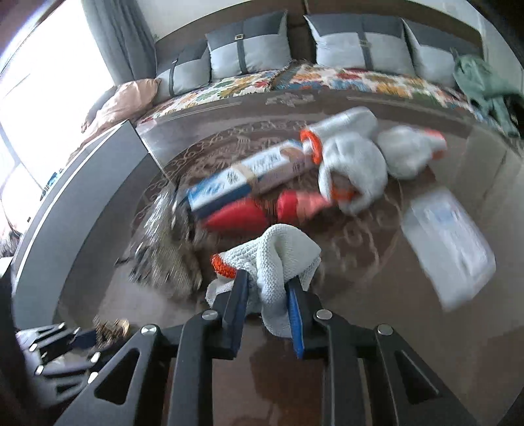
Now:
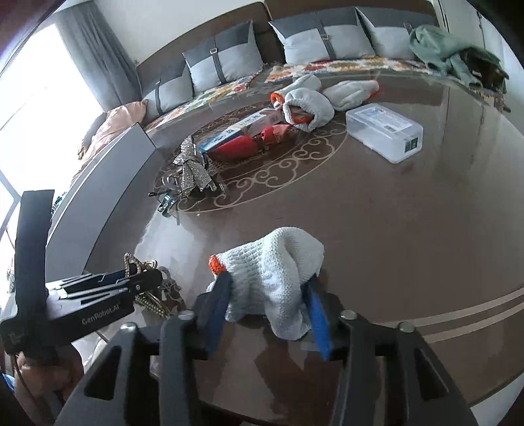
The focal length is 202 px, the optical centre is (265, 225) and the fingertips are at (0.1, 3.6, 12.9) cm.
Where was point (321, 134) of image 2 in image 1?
[363, 220]
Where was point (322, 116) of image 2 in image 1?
[373, 191]
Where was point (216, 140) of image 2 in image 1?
[210, 192]
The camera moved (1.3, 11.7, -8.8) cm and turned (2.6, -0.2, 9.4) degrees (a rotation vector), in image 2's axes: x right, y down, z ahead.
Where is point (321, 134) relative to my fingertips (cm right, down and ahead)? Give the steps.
Same point in image 1: (363, 220)
Lens distortion: too large to triangulate
Depth by eye ≈ 25.0 cm
Right of the camera ≈ 7.6 cm
Down from the camera ≈ -12.4 cm
Offset = (right, down, depth) - fingertips = (7.6, -12.4, 25.0) - (0.1, 3.6, 12.9) = (7.5, -16.0, 12.1) cm
Between the fingers? no
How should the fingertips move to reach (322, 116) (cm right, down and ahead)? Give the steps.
Same point in image 1: (373, 191)
Lens distortion: too large to triangulate
Depth by eye ≈ 24.0 cm
Right of the camera ≈ 7.8 cm
Down from the camera ≈ -15.0 cm
Offset = (right, down, depth) - fingertips = (7.8, -15.0, 24.0) - (0.1, 3.6, 12.9) = (7.7, -18.6, 11.1) cm
Between the fingers? no
